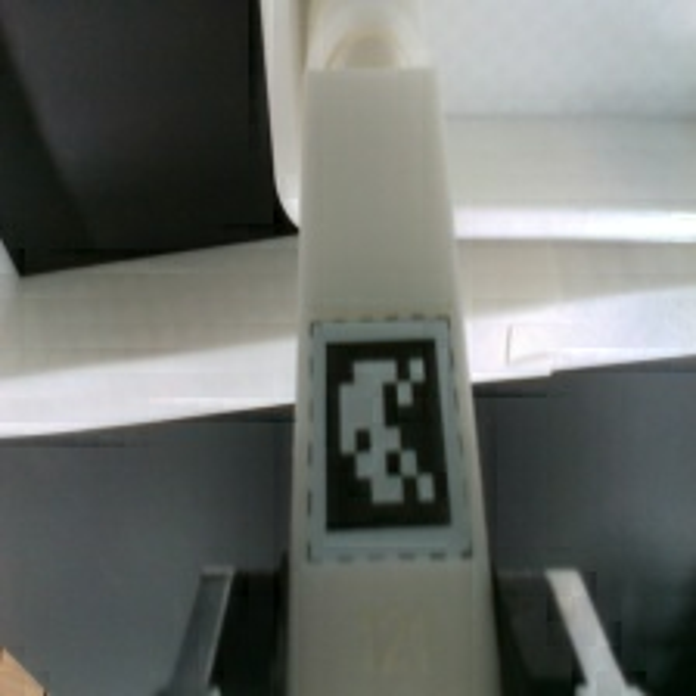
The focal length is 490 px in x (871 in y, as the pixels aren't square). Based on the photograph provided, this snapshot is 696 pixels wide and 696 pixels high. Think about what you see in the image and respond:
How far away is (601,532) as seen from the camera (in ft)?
0.926

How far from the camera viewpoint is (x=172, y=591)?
12.45 inches

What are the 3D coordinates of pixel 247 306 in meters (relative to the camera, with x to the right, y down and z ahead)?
(-0.038, -0.007, 0.176)

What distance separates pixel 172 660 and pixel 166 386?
0.765 ft

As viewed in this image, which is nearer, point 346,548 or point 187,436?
point 346,548

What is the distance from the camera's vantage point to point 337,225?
9.1cm

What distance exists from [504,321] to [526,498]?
12.2cm

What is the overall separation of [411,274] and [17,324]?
17.0cm

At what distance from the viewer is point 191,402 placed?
182 mm

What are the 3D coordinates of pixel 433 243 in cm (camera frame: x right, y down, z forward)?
(1.5, -1.0, 9.0)

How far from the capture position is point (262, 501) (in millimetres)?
268

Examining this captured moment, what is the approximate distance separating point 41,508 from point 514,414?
10.01 inches

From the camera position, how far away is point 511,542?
28.7 cm

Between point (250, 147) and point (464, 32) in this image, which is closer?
point (464, 32)

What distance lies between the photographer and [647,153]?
158 mm

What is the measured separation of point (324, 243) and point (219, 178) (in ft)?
0.321

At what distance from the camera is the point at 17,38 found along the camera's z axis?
0.152 meters

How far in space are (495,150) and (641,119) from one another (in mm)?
51

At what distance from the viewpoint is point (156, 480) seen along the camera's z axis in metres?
0.260

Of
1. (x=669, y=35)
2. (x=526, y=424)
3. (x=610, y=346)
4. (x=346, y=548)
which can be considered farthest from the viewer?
(x=526, y=424)

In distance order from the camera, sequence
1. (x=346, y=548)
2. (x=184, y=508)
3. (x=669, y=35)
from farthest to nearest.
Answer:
(x=184, y=508)
(x=669, y=35)
(x=346, y=548)

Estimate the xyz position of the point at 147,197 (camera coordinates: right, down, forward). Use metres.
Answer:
(-0.075, -0.030, 0.179)

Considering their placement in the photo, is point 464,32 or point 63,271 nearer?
point 464,32
